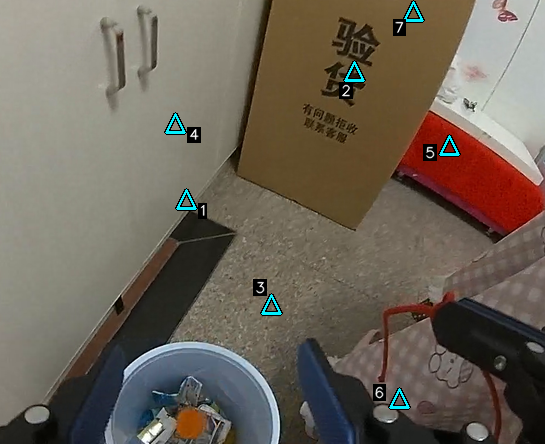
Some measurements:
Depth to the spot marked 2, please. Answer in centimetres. The camera's distance to the spot marked 2 comes out to 74.2 cm.
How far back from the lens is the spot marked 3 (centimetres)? From the viewpoint of this photo, the spot marked 3 is 81.8 cm away.
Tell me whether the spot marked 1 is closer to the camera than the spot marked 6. nope
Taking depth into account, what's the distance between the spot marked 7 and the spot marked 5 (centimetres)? The distance from the spot marked 7 to the spot marked 5 is 64.4 cm.
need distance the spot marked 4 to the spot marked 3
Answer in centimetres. In the real scene, the spot marked 4 and the spot marked 3 are separated by 48.6 cm, point to point.
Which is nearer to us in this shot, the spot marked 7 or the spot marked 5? Looking at the spot marked 7 and the spot marked 5, what sits nearer the lens is the spot marked 7.
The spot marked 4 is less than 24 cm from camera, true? nope
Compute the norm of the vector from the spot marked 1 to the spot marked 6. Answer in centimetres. The real-world distance between the spot marked 1 and the spot marked 6 is approximately 66.9 cm.
